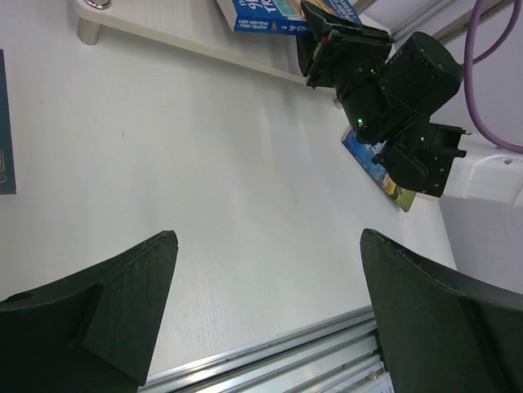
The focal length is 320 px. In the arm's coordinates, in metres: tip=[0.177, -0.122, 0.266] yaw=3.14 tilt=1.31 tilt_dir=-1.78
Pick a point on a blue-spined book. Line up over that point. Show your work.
Blue-spined book: pixel (276, 16)
Going straight down, the gripper lands at: (131, 284)
Offset right in the picture ~ 0.092 m
Offset up in the picture ~ 0.317 m
Picture right, in the arm's axes = (cos(yaw), sin(yaw)) = (cos(3.14), sin(3.14)) = (-1.000, 0.002)
Picture up, in the arm's axes = (-sin(yaw), cos(yaw)) = (-0.002, -1.000)
Move = offset right * picture right + offset up * picture up = 0.092 * (-1.000, 0.002) + 0.317 * (-0.002, -1.000) = (-0.093, -0.317) m
Target = tip + move = (0.177, -0.122) + (-0.093, -0.317) = (0.084, -0.439) m
Distance to move = sqrt((-0.093)**2 + (-0.317)**2) = 0.330 m
Lined up before moving (within 0.02 m)? 0.330 >= 0.02, so no
